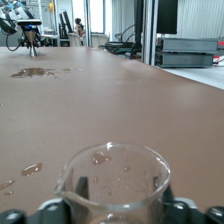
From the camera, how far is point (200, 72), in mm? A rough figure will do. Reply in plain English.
Depth: 766 millimetres.

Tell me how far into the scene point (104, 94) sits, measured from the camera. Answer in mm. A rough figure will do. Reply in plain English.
436 millimetres, roughly.

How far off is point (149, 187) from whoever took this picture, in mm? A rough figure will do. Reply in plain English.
147 millimetres from the camera.

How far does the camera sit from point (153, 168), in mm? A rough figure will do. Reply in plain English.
Maybe 157 millimetres.

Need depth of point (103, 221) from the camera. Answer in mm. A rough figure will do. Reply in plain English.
120 millimetres from the camera.

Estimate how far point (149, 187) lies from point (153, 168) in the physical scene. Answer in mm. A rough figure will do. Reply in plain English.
Close to 15 millimetres.

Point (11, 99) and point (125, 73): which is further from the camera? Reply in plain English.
The farther one is point (125, 73).

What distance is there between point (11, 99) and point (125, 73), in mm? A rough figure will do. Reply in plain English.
It comes to 354 millimetres.

